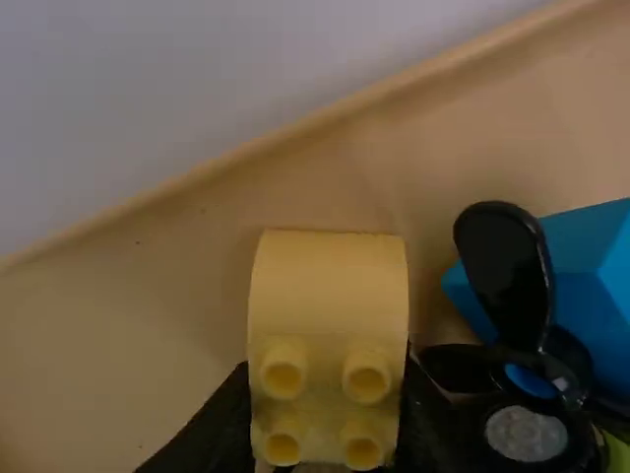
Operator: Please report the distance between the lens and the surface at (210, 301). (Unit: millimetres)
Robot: 101
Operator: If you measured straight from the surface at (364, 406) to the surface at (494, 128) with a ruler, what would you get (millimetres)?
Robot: 66
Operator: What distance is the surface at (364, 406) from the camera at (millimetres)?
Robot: 79
